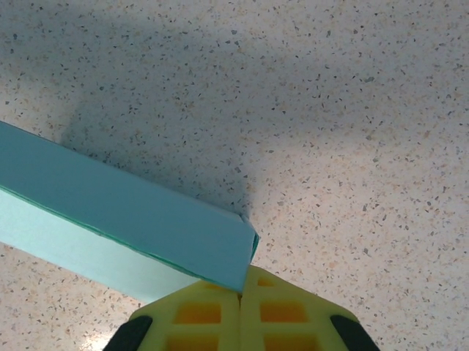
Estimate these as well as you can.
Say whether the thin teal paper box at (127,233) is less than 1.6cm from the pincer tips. No.
